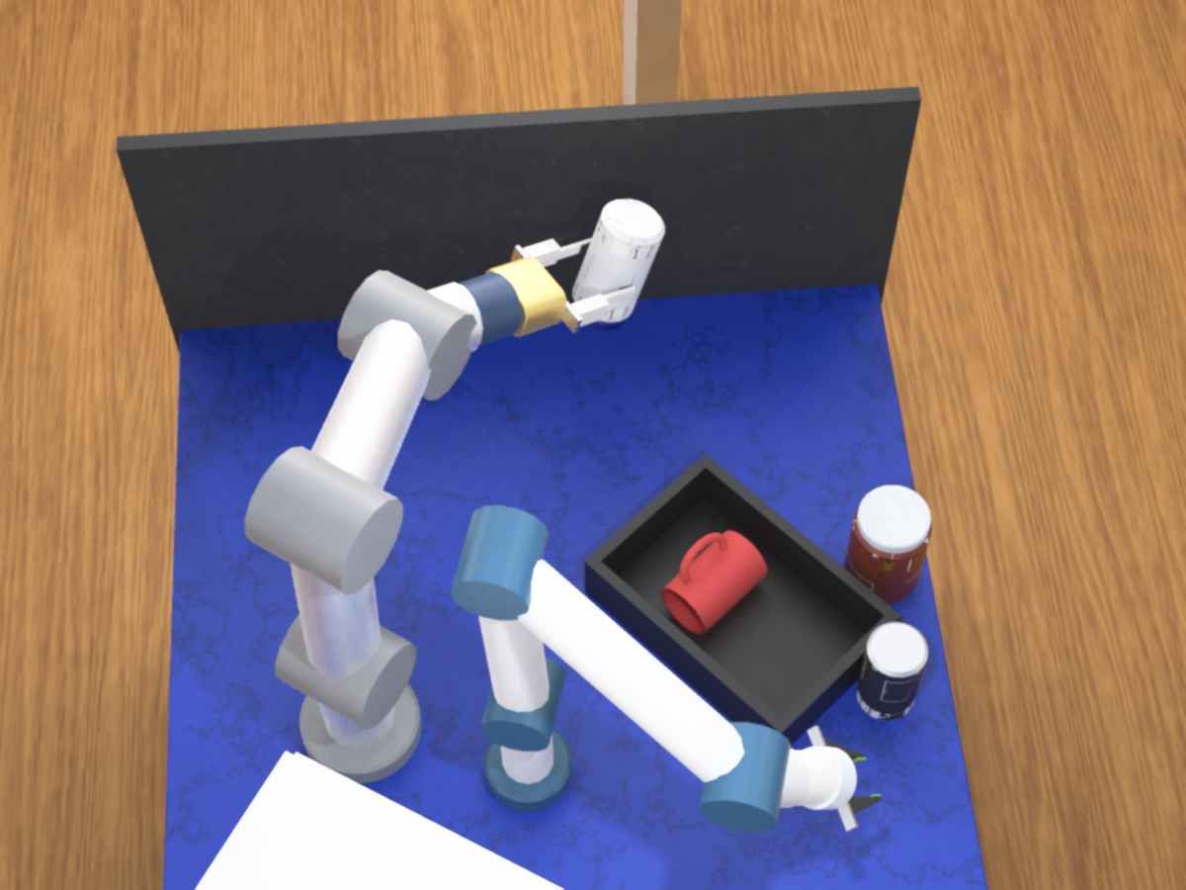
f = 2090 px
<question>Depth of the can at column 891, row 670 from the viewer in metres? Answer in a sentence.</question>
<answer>Its depth is about 2.25 metres.</answer>
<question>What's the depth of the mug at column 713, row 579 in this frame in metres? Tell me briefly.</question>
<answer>Somewhere near 2.36 metres.</answer>
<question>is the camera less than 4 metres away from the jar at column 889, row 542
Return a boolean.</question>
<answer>true</answer>
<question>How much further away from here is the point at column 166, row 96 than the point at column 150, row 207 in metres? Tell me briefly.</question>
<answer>1.33 metres.</answer>
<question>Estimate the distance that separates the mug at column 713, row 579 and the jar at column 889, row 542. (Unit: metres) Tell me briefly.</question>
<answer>Just about 0.20 metres.</answer>
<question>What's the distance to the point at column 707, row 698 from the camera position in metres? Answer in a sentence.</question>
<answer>It's 2.36 metres away.</answer>
